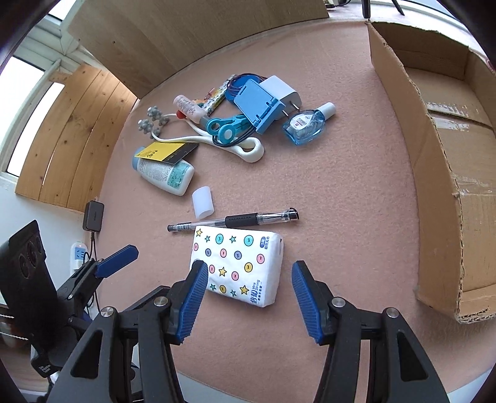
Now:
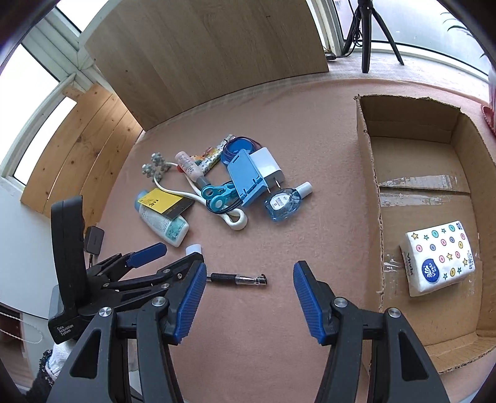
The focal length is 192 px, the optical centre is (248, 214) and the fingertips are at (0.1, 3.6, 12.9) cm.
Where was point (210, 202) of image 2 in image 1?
[217, 135]
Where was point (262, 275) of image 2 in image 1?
[291, 208]
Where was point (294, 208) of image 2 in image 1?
[319, 130]
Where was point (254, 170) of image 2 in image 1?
[267, 93]
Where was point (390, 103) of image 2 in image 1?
[402, 32]
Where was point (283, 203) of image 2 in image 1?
[306, 123]
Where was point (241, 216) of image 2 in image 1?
[256, 144]
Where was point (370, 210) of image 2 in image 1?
[404, 131]
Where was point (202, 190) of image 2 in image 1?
[207, 126]
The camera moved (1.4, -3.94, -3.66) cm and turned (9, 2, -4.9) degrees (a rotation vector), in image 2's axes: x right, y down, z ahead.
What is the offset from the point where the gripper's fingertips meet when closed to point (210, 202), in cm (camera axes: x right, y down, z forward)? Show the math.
Match in image 1: (217, 135)
Lens distortion: too large to triangulate
Estimated depth ~ 22.9 cm
Right of the camera ~ -4.7 cm
Down from the camera ~ -1.5 cm
Offset = (right, down, depth) - fingertips = (-4.7, -1.5, 22.9) - (0.1, 3.6, 12.9) = (-4.8, -5.1, 10.0) cm
If I closed now, would that point be between the fingertips? no
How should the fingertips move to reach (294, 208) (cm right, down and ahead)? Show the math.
Match in image 1: (319, 130)
Lens distortion: too large to triangulate
Estimated depth ~ 19.7 cm
Right of the camera ~ 4.9 cm
Down from the camera ~ -0.6 cm
Offset = (right, down, depth) - fingertips = (4.9, -0.6, 19.7) - (0.1, 3.6, 12.9) = (4.8, -4.2, 6.8) cm
If I closed now, would that point be between the fingertips? no
